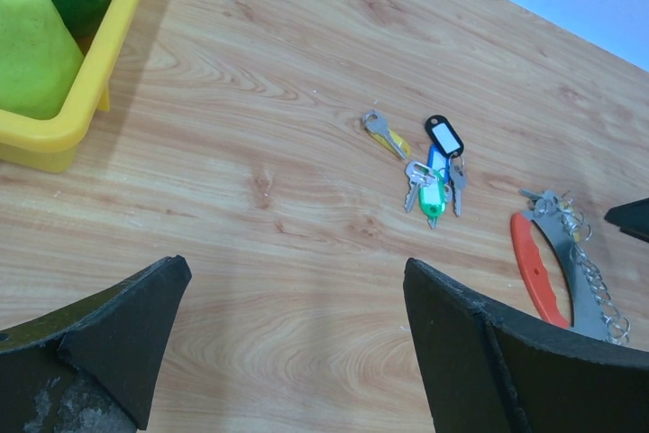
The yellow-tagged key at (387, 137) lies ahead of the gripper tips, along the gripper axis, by 197 mm.
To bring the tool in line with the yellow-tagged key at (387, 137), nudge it right.
